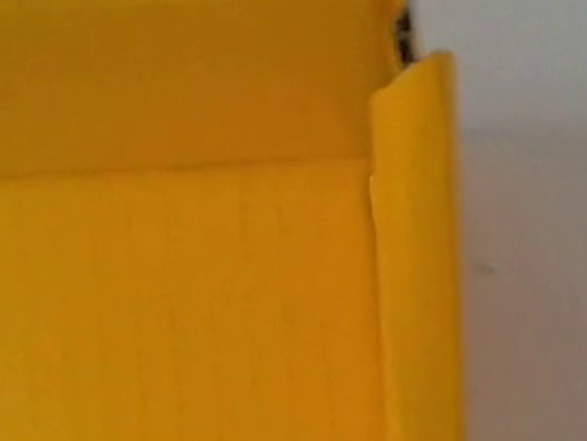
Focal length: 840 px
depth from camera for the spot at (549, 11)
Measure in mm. Roughly 96 millimetres.
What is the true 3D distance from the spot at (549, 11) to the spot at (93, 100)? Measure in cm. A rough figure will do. Roughly 6 centimetres.
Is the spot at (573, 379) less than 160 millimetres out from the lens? Yes.
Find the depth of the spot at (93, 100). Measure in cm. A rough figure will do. Roughly 11 centimetres.
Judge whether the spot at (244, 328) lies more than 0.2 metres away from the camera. No.
